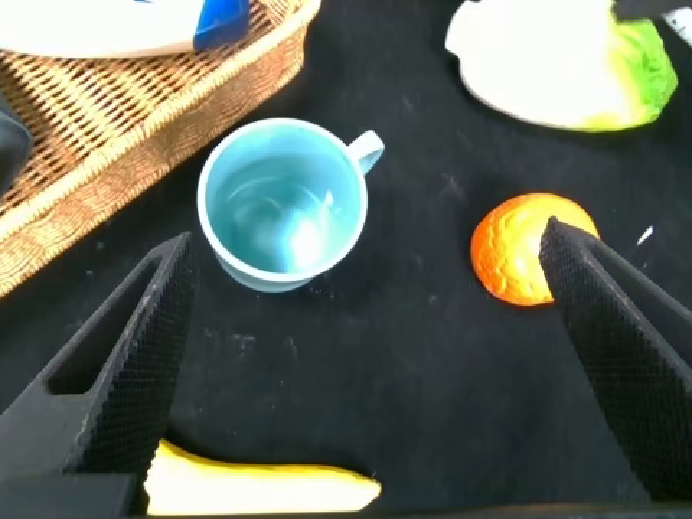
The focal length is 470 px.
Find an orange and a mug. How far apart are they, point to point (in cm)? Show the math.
Orange: at (511, 228), depth: about 28.0 cm
Mug: at (280, 193), depth: about 29.8 cm
Offset in the image plane: about 14.3 cm
Depth offset = 29.8 - 28.0 = 1.8 cm
Total distance = sqrt(offset in the image plane^2 + depth offset^2) = sqrt(14.3^2 + 1.8^2) = 14.4 cm
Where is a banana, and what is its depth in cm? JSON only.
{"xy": [198, 485], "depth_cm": 24.7}
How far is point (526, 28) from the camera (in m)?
0.313
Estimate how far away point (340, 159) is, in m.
0.228
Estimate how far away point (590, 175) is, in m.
0.368
